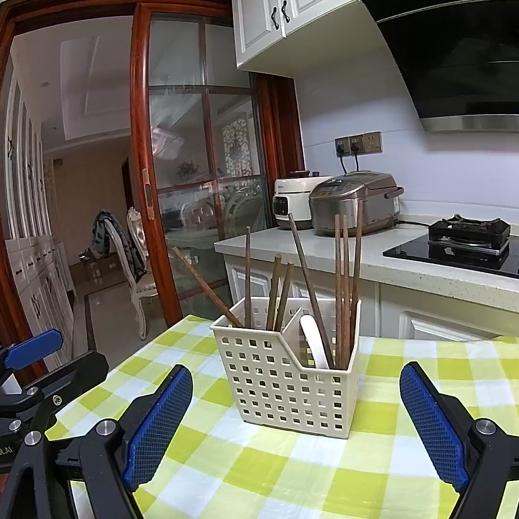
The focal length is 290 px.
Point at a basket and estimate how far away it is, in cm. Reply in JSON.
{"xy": [278, 391], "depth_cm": 30.4}
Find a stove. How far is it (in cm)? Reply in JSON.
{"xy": [471, 244], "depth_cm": 64.4}
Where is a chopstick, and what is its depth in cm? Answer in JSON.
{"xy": [231, 319], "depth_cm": 32.2}
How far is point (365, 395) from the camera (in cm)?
37.6
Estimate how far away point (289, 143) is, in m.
1.42
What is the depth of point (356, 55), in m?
0.97
